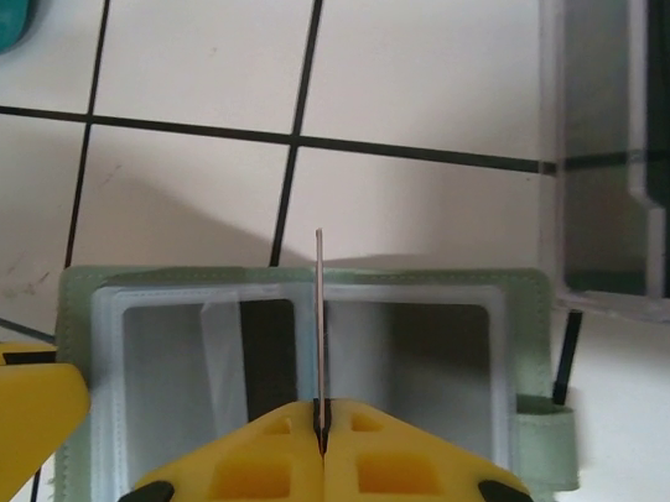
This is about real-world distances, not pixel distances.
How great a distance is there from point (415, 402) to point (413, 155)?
8.0 centimetres

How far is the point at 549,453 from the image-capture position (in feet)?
0.48

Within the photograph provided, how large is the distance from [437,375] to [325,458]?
9.0 cm

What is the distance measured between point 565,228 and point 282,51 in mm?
114

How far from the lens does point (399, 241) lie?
0.16 metres

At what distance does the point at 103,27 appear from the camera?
0.677ft

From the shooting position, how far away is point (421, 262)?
16.2 cm

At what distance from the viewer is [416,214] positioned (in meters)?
0.16

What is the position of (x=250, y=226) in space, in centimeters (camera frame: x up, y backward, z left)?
(0.9, -18.2, 3.2)

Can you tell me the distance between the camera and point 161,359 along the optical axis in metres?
0.15

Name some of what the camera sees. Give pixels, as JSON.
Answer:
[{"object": "clear case", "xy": [618, 134]}]

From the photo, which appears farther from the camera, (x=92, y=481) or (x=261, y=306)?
(x=261, y=306)

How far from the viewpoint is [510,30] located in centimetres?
15.4

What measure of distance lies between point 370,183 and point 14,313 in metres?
0.18

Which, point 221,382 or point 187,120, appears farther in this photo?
point 187,120

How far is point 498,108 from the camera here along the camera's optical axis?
0.15 meters

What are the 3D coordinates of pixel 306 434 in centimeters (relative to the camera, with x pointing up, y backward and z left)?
(-2.9, -7.6, 0.4)

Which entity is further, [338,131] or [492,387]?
[338,131]
